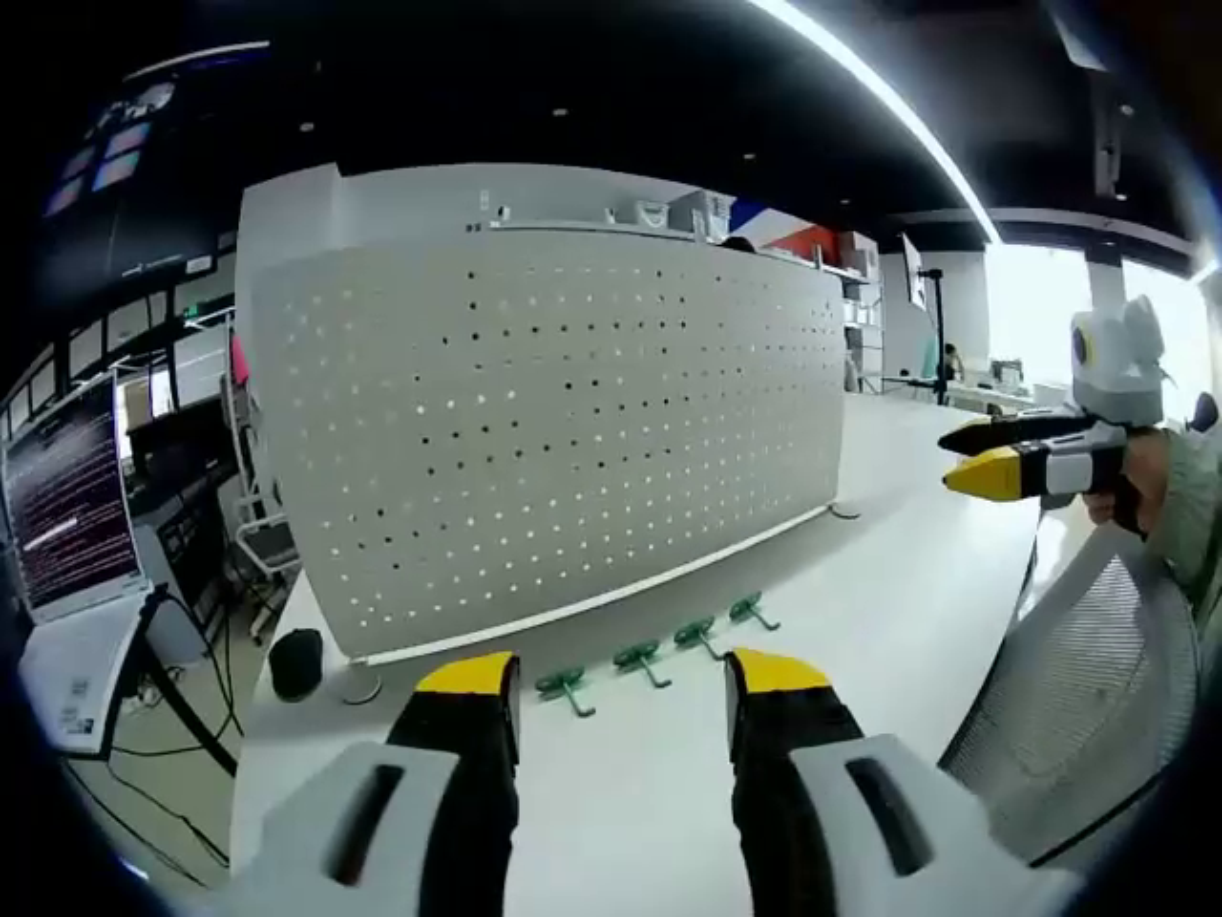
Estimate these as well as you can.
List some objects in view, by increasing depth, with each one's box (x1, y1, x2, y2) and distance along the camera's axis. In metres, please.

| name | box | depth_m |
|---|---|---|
| green hook | [535, 667, 596, 718] | 0.298 |
| white pegboard | [252, 231, 844, 657] | 0.318 |
| green hook | [613, 640, 672, 690] | 0.326 |
| green hook | [674, 617, 724, 661] | 0.347 |
| green hook | [729, 592, 781, 630] | 0.375 |
| computer monitor | [899, 233, 926, 309] | 1.495 |

